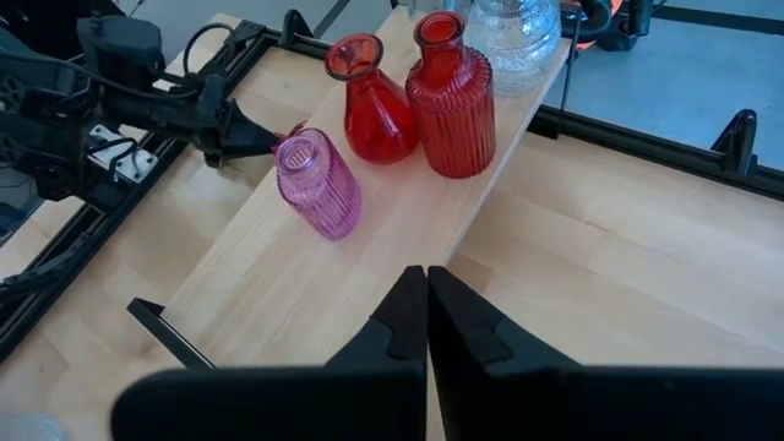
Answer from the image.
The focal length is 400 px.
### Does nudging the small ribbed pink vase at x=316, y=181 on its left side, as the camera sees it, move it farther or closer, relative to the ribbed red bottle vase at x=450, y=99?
closer

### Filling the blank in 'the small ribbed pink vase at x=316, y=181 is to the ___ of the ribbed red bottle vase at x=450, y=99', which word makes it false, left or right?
right

